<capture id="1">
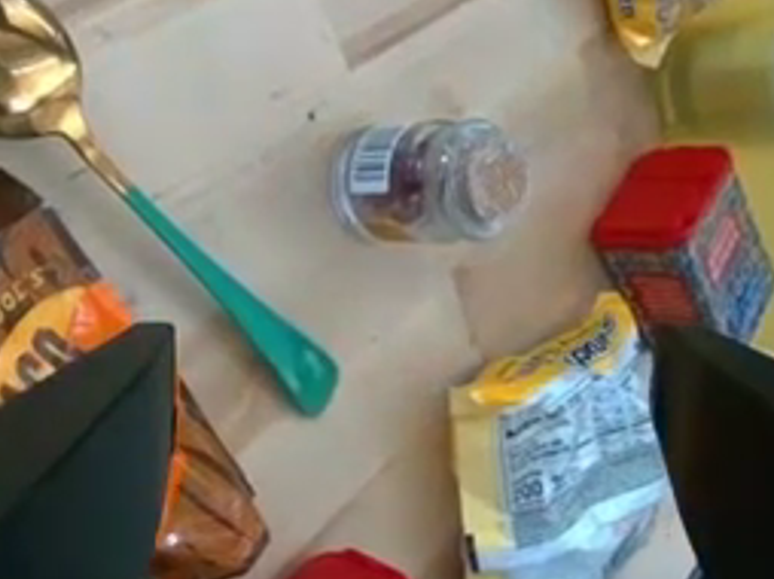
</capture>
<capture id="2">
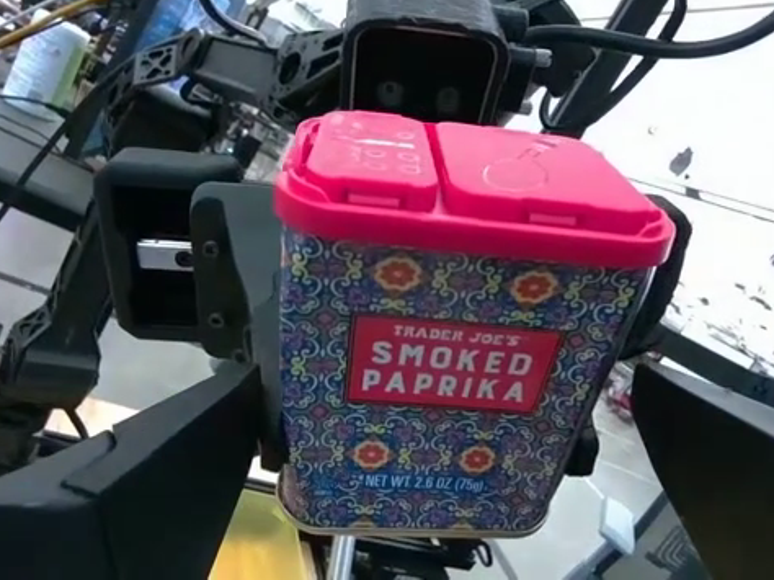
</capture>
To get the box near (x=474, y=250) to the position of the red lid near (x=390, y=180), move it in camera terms 1.1 cm left, 0.9 cm up and 0.3 cm back.
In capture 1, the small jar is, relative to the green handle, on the right.
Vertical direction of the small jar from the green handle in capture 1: up
